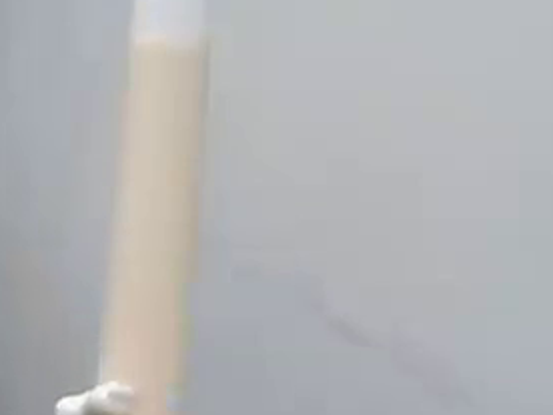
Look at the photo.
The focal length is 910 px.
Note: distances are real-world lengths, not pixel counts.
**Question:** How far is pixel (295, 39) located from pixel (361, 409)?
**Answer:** 47 centimetres

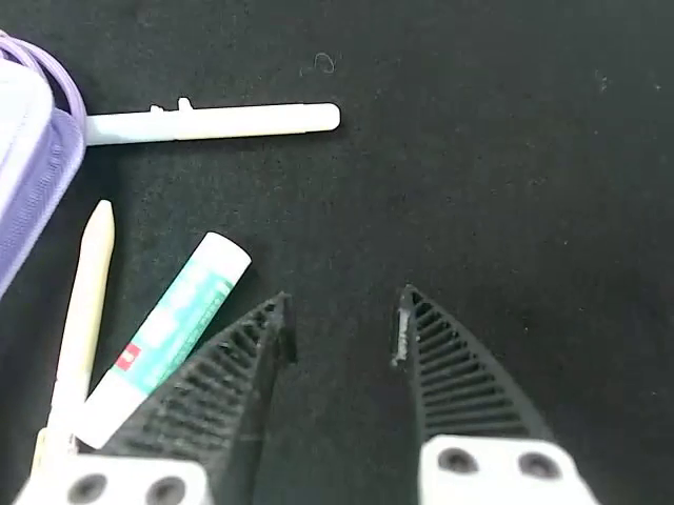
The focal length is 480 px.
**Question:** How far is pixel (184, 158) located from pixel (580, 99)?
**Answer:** 19 centimetres

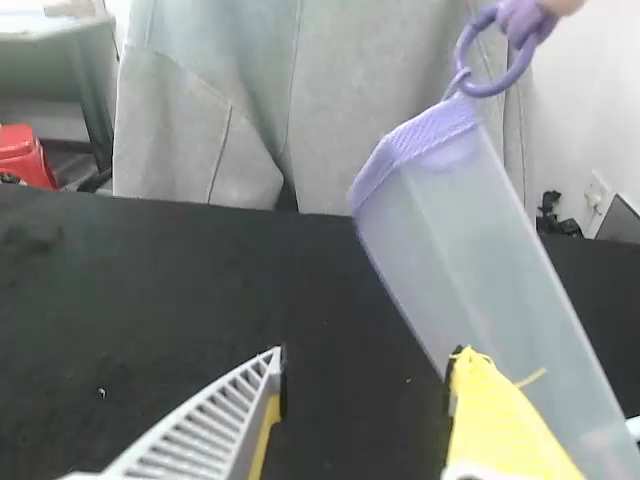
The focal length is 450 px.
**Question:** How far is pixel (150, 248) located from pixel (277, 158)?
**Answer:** 25 centimetres

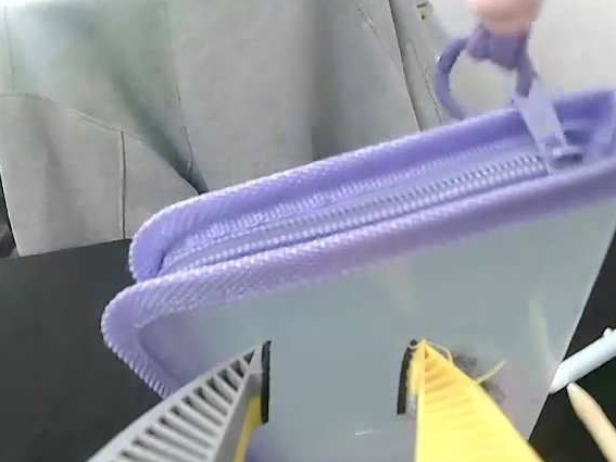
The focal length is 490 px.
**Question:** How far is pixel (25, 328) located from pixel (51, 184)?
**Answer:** 23 centimetres

